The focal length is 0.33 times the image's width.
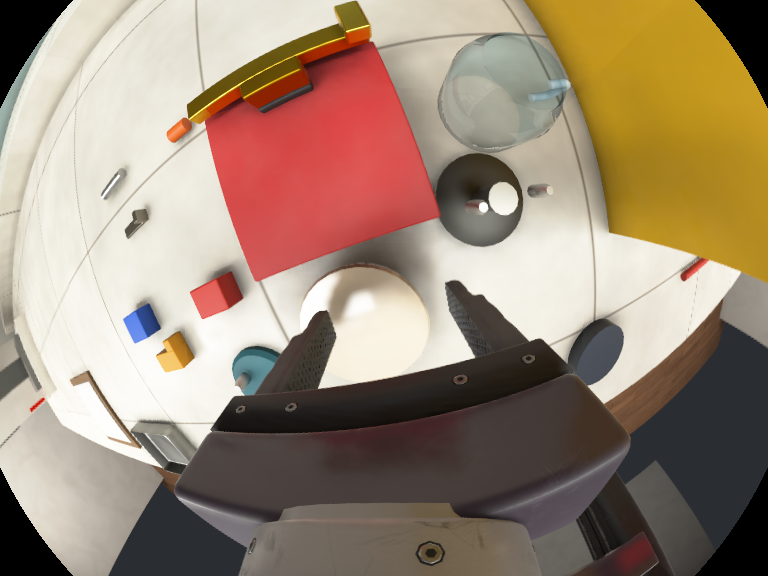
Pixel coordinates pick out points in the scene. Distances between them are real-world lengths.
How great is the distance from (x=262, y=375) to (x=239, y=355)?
3.5 centimetres

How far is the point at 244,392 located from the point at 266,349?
7.5 centimetres

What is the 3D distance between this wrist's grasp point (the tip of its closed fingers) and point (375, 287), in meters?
0.021

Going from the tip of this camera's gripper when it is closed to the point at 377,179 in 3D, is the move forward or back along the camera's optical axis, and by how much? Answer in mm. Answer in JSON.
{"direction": "back", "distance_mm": 34}

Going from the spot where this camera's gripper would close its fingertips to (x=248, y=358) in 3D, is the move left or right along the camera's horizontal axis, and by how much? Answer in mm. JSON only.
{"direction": "left", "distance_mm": 152}

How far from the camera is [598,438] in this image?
0.031 m

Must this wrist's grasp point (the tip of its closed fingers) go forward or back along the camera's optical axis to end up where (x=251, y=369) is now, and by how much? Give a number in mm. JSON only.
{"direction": "forward", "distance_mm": 65}

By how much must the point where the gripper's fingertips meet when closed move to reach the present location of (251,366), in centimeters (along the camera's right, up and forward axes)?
(-15.1, -7.0, 6.4)

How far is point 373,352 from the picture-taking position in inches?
8.28

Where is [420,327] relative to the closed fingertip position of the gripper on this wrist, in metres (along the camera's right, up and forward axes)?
(0.026, -0.015, 0.018)

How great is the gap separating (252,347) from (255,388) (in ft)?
0.175

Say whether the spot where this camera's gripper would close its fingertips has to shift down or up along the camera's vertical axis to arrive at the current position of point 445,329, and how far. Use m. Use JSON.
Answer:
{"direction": "down", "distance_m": 0.024}

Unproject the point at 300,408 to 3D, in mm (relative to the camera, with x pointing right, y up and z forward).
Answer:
(-25, -36, 67)

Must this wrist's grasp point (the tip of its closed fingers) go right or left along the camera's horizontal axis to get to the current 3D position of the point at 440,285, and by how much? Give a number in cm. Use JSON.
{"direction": "right", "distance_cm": 4.9}

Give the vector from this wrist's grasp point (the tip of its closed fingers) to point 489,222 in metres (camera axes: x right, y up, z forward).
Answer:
(0.088, 0.074, 0.019)

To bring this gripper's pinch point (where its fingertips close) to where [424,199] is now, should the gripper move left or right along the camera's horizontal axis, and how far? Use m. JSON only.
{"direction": "right", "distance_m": 0.022}

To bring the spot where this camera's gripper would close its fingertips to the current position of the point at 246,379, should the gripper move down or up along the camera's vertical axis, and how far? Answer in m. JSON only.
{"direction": "down", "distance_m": 0.085}

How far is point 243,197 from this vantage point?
0.503ft

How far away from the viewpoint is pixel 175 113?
0.173 metres

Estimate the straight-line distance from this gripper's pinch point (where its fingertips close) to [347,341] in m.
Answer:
0.049
